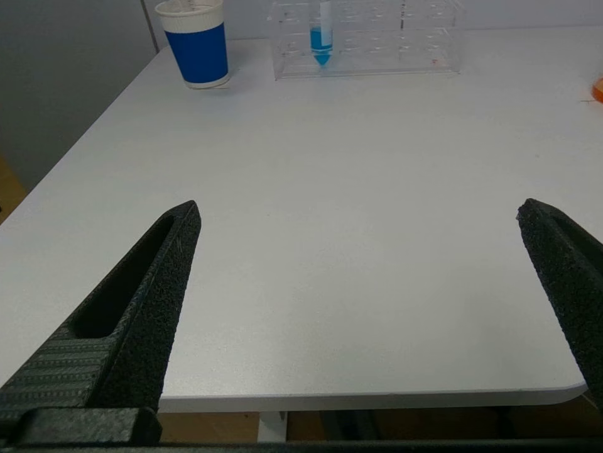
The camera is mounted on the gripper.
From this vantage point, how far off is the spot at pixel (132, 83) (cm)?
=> 55.8 cm
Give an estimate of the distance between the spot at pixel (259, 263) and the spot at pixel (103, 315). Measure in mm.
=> 206 mm
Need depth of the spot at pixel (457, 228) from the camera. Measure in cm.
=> 29.4 cm
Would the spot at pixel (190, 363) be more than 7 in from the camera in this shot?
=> yes
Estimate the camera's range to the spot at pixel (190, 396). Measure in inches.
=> 8.8 in
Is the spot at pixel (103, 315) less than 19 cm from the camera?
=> yes
